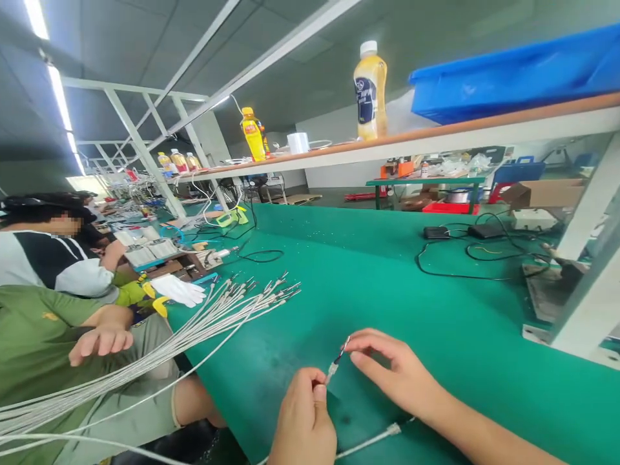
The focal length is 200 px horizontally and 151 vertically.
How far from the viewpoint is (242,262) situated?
2.549 feet

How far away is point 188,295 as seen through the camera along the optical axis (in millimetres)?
573

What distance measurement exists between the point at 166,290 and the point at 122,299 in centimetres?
68.7

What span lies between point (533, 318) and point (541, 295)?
90 millimetres

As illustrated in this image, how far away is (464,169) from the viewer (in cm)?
207.9

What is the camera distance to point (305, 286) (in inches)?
22.15

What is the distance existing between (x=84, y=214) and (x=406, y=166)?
302.6cm

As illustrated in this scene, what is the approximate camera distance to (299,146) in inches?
20.72

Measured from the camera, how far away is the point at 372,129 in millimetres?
435

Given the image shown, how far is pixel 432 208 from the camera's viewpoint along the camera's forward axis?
2.789 meters

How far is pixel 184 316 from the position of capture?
0.559m

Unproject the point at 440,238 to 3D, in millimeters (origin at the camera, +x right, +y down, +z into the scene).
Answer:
(488, 28, 753)

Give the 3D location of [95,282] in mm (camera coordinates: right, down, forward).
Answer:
(-902, 279, 865)

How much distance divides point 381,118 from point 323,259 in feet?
1.769

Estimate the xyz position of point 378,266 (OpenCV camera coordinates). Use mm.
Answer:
(214, 138, 626)

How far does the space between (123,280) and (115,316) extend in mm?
697

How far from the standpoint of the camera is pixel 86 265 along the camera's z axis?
2.785 ft

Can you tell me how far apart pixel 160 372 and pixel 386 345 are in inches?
34.27
